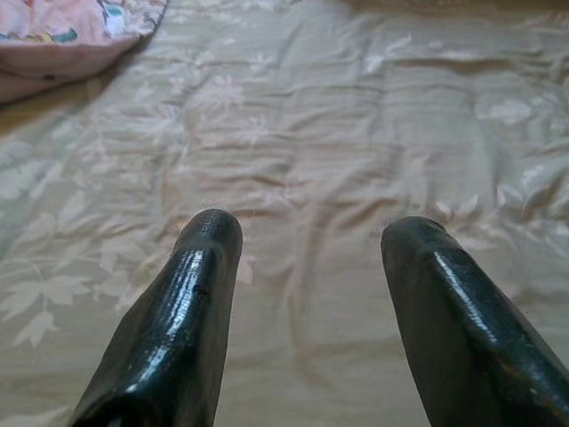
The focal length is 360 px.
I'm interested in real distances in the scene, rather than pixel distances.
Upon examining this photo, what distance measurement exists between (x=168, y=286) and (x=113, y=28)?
2.162ft

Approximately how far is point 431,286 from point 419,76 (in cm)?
54.2

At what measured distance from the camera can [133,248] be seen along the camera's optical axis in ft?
1.10

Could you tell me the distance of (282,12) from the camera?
0.67 meters

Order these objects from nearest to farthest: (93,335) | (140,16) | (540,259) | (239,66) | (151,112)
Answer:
(93,335)
(540,259)
(151,112)
(239,66)
(140,16)

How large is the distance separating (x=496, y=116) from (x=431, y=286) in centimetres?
50.3

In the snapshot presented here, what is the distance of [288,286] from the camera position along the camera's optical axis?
311 millimetres

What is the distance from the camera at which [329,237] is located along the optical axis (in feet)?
1.13

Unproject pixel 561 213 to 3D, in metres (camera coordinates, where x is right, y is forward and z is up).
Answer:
(0.288, 0.364, -0.001)

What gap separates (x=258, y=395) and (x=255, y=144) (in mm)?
279

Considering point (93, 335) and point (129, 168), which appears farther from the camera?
point (129, 168)

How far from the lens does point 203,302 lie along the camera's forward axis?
0.205 feet

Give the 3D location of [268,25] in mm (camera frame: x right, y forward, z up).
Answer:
(-29, 636, 339)

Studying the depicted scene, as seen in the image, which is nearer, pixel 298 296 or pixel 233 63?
pixel 298 296

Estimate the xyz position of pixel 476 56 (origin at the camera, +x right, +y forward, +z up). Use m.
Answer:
(0.310, 0.566, 0.254)

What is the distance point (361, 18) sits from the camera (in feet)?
2.13

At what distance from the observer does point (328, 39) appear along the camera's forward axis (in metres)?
0.60

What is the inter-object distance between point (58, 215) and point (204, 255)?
35.9 cm

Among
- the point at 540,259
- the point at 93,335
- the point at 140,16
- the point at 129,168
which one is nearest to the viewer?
the point at 93,335

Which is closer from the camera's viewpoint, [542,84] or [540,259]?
[540,259]

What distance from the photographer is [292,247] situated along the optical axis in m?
0.34

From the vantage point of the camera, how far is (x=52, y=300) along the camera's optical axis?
0.30 meters

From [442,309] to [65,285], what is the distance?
335 mm
